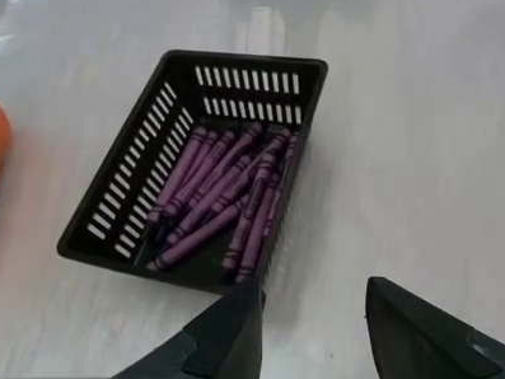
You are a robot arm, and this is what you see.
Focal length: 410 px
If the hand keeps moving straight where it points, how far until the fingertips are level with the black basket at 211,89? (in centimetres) 21.2 centimetres more.
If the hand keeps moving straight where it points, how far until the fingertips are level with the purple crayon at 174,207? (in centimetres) 15.8 centimetres more.
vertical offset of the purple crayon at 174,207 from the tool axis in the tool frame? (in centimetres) It's 2.5 centimetres down in the gripper's frame.
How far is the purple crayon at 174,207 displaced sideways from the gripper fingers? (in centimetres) Roughly 7.6 centimetres left.
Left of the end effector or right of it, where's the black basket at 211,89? Going by the photo, left.
